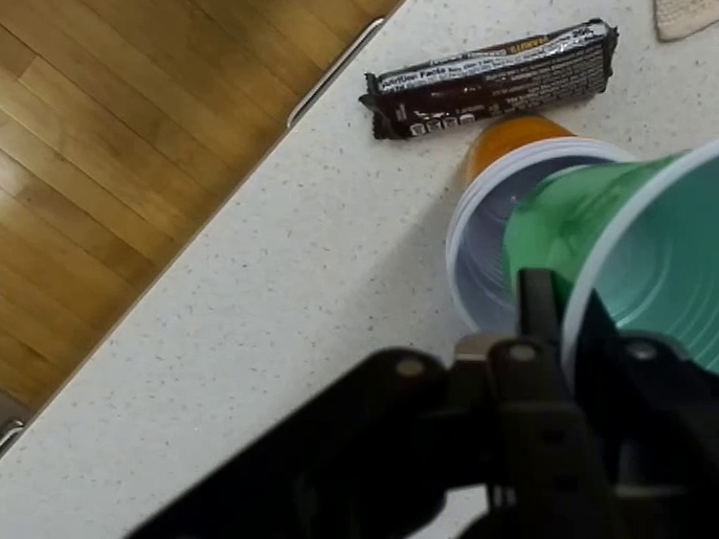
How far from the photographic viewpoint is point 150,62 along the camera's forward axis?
119.2 cm

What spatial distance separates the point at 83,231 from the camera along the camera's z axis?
51.89 inches

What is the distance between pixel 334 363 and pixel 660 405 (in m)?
0.37

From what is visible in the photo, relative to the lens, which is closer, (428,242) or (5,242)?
(428,242)

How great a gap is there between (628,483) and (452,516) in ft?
1.33

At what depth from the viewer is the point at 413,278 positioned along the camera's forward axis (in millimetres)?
438

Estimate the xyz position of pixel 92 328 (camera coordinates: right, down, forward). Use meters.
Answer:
(-0.470, 0.103, 1.395)

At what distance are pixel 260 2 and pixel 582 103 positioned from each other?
0.86 meters

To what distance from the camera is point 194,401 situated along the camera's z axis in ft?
1.58

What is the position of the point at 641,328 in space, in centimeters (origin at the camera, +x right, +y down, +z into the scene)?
(10.1, 2.1, 27.1)

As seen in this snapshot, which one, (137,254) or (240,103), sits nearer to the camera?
(240,103)

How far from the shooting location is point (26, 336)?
1.41 metres

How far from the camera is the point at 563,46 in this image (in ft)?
1.18

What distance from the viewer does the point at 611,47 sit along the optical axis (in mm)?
366

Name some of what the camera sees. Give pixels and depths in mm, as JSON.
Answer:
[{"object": "brown wrapped bar", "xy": [491, 83], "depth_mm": 367}]

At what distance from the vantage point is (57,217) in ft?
4.30

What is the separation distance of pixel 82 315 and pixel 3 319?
14.0 cm

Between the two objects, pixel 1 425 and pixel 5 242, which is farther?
pixel 1 425
